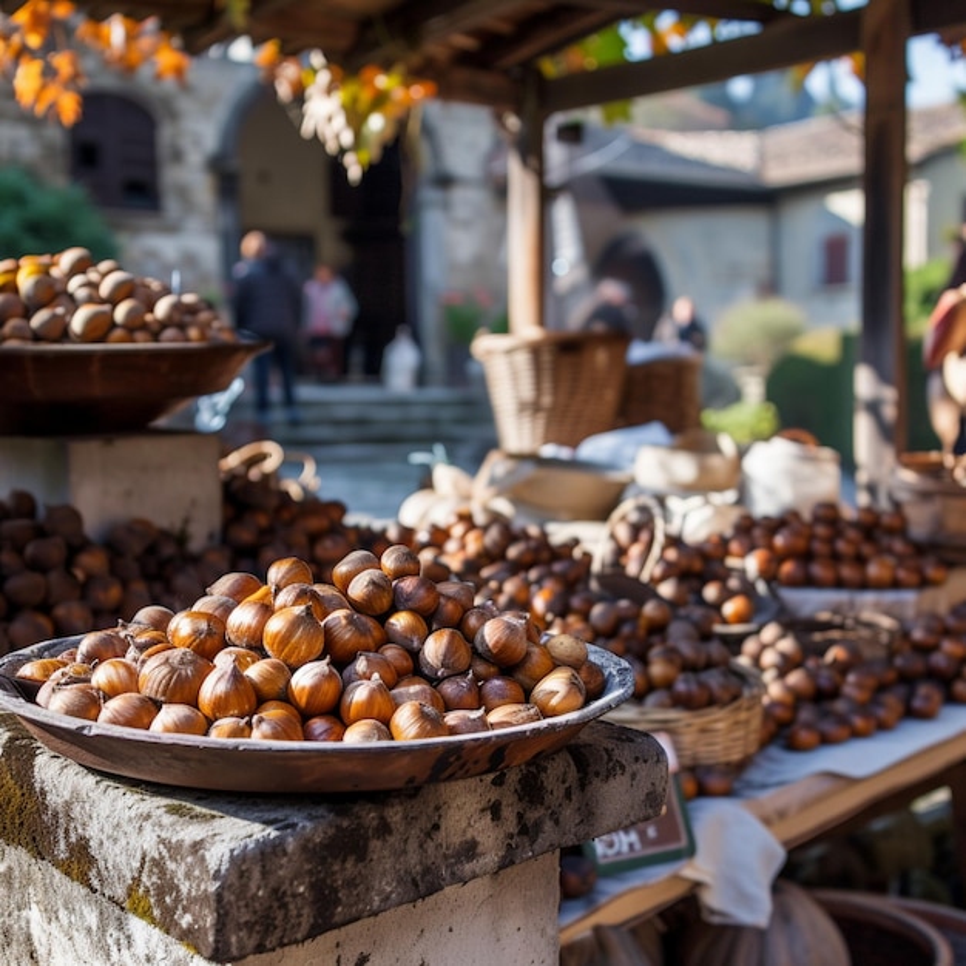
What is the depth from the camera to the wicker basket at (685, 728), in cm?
267.8
